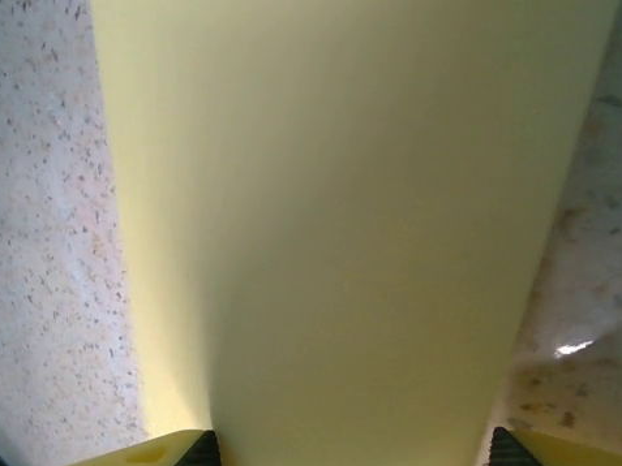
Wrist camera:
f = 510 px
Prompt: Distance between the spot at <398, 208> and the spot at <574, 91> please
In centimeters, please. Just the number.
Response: 3.0

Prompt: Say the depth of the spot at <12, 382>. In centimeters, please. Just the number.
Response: 32.8

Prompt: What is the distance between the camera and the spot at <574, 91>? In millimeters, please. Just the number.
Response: 70

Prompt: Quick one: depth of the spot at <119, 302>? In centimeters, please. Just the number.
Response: 19.1

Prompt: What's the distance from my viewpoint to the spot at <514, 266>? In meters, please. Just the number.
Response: 0.081

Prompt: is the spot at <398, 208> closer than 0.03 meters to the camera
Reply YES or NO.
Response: NO

